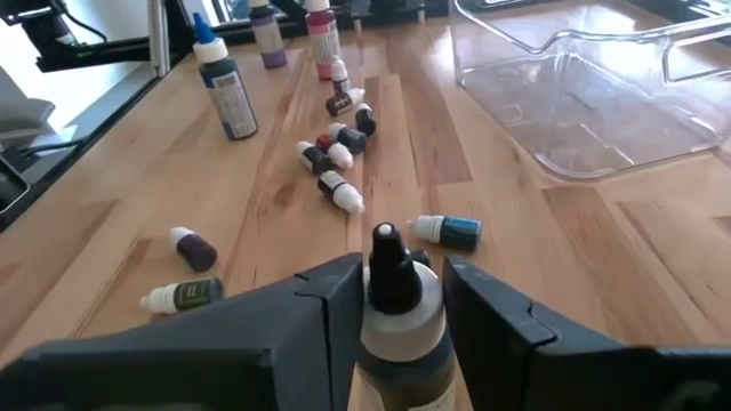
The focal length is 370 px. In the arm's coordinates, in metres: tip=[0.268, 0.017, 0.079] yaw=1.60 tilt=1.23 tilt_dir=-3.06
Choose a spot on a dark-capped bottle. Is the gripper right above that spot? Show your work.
Dark-capped bottle: pixel (393, 314)
Where the gripper would land: (408, 267)
Offset right in the image ≈ -0.004 m
Offset up in the image ≈ -0.016 m
Image right, in the arm's axes = (cos(yaw), sin(yaw)) = (cos(1.60), sin(1.60)) = (-0.029, 1.000)
Image up, in the arm's axes = (-sin(yaw), cos(yaw)) = (-1.000, -0.029)
Move = offset right × image right + offset up × image up = -0.004 × (-0.029, 1.000) + (-0.016) × (-1.000, -0.029) = (0.016, -0.004) m
Target = tip + move = (0.268, 0.017) + (0.016, -0.004) = (0.284, 0.013) m
Length of the move = √(0.016² + (-0.004)²) = 0.016 m
Lined up (within 0.02 m)? 0.016 < 0.02, so yes
